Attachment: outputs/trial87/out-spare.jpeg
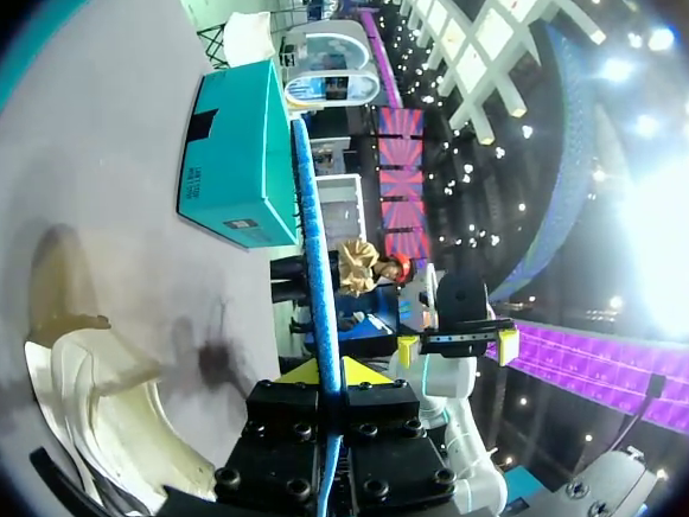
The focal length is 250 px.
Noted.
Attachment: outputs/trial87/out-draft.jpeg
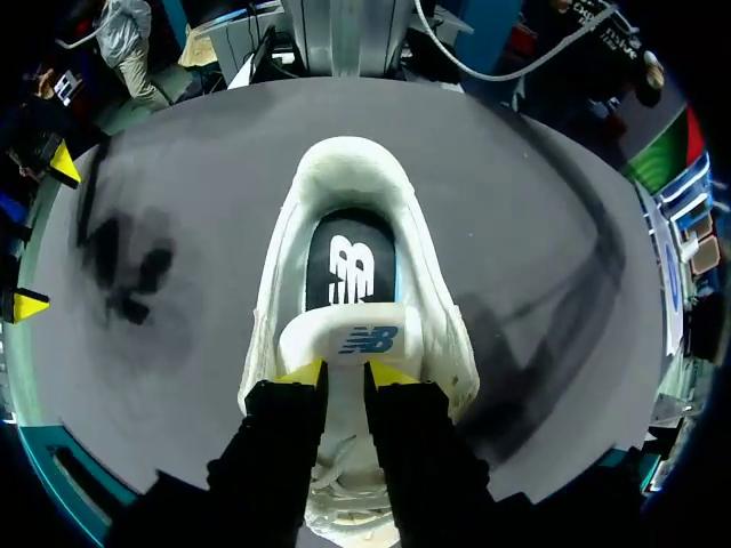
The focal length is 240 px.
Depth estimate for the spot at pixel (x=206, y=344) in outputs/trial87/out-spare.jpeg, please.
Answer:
367 mm
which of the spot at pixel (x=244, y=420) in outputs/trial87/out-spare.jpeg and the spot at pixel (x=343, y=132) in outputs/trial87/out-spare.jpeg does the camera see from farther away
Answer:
the spot at pixel (x=343, y=132) in outputs/trial87/out-spare.jpeg
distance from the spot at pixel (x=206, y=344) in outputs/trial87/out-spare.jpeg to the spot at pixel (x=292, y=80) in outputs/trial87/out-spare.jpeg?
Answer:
5997 mm
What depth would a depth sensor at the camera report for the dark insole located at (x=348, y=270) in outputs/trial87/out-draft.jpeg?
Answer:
160 mm
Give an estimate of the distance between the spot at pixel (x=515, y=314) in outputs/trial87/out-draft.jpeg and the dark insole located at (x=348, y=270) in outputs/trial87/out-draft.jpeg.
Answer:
169 mm
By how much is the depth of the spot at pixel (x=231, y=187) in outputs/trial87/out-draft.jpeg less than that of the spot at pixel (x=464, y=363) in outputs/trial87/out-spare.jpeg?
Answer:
146 mm
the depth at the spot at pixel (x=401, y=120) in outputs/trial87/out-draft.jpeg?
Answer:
251 mm
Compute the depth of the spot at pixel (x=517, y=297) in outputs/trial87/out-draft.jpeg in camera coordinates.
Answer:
201 mm
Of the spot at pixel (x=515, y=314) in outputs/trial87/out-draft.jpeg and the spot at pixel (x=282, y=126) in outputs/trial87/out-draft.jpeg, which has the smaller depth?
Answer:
the spot at pixel (x=515, y=314) in outputs/trial87/out-draft.jpeg
